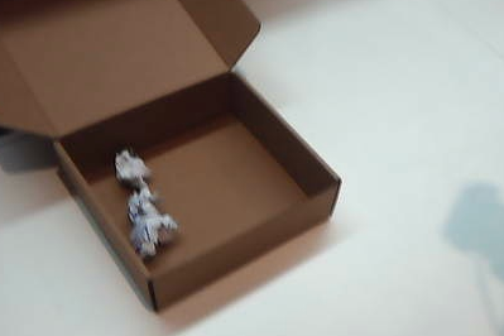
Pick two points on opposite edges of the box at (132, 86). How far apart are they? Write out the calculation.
Physical size ≈ 24.9 cm
Endpoints: (44, 135), (255, 19)
Size in the image = sqrt((255 - 44)^2 + (135 - 19)^2) = 241 px
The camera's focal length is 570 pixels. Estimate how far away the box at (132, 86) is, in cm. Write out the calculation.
Distance = focal length * physical size / size in the image = 570 * 24.9 / 241 = 58.9 cm
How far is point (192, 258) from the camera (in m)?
0.48
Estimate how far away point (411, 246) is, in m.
0.58
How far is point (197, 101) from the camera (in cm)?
62.5
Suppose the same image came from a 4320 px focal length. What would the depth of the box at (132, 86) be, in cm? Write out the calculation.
Distance = focal length * physical size / size in the image = 4320 * 24.9 / 241 = 446.3 cm
